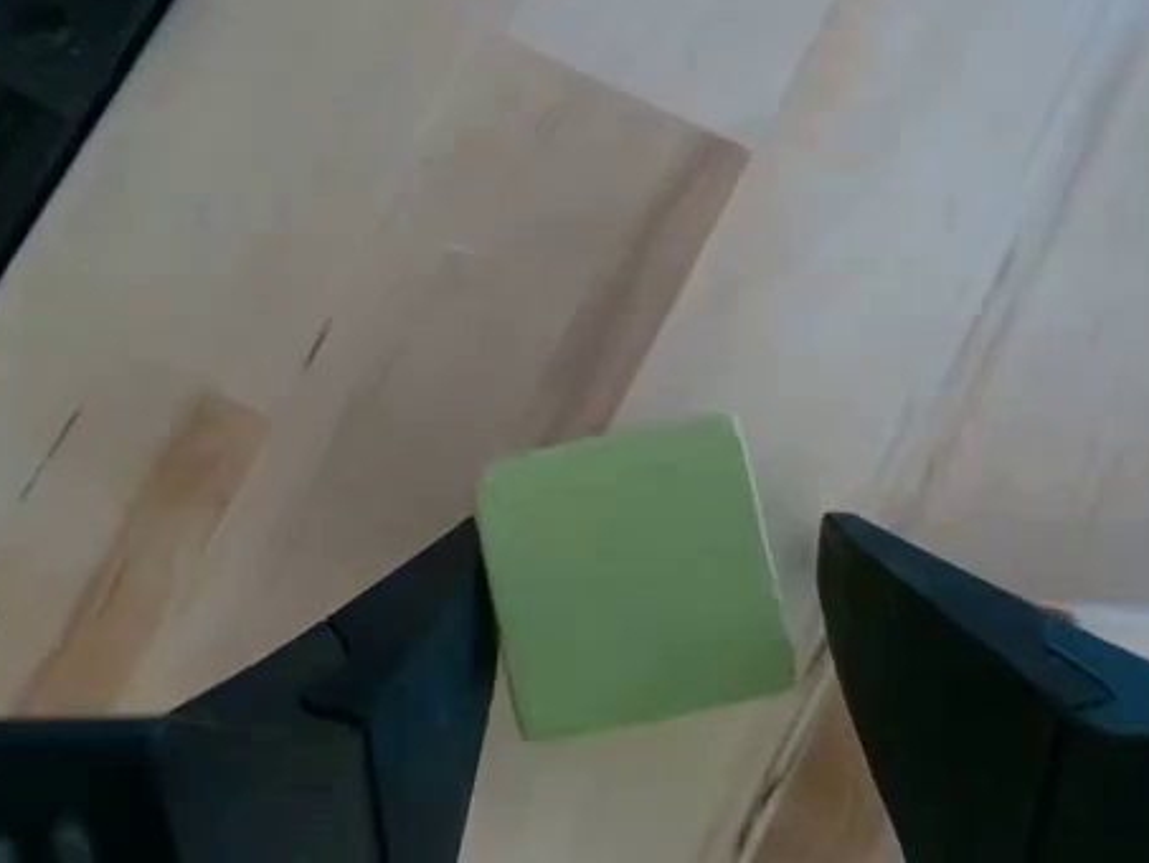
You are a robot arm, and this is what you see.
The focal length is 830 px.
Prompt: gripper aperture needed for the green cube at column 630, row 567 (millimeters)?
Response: I'd estimate 30 millimeters.

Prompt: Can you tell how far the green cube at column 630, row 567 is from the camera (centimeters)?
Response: About 8.8 centimeters from the camera.

